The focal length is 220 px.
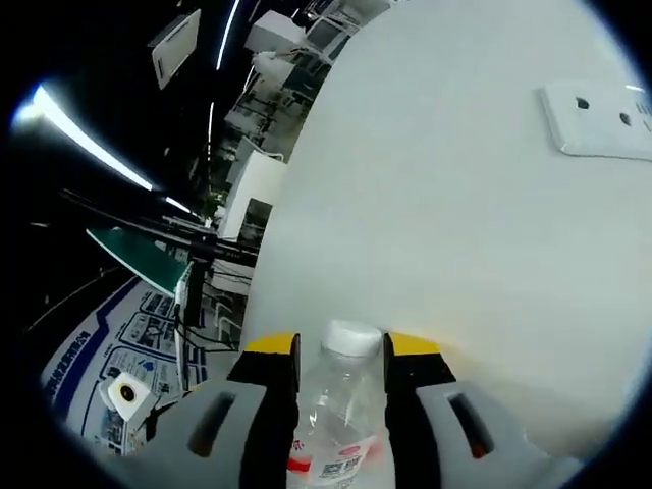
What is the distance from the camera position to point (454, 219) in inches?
4.59

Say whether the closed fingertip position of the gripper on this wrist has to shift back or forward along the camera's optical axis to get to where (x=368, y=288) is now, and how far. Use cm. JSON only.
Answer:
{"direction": "forward", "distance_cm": 3.4}

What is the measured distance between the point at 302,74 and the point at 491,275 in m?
3.51

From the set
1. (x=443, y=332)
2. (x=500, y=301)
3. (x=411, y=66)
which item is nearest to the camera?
(x=500, y=301)

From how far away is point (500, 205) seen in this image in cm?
9.2

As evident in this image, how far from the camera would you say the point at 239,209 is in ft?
5.07

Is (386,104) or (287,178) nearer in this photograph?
(386,104)

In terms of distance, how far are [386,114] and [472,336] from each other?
0.22 m

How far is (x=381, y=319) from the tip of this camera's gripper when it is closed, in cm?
2.4

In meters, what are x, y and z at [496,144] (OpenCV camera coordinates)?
(0.100, -0.059, 0.098)

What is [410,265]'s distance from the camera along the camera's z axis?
13.6 cm

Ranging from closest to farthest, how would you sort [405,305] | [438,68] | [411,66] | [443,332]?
[443,332] → [405,305] → [438,68] → [411,66]

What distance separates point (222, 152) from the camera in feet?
13.22

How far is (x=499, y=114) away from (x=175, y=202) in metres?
5.11

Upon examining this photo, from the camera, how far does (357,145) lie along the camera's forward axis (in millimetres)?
238

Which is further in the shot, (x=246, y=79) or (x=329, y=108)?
(x=246, y=79)

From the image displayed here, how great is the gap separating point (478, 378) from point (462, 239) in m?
0.08

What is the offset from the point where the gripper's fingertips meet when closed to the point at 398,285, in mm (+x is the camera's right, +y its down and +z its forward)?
(30, -23, 11)

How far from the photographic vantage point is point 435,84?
0.15 meters

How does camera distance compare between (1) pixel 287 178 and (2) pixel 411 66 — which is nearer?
(2) pixel 411 66

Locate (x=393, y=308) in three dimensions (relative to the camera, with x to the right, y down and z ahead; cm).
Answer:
(3.8, 4.8, 13.6)

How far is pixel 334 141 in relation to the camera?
297 mm

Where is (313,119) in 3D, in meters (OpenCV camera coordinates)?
(-0.055, -0.268, 0.434)

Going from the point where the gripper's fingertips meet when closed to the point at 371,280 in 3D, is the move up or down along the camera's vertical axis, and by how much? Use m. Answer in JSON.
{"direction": "up", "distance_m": 0.022}

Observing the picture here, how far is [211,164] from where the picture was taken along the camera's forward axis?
3985 millimetres

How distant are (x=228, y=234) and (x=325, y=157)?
1.46 meters

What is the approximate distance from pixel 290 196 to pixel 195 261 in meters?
0.30
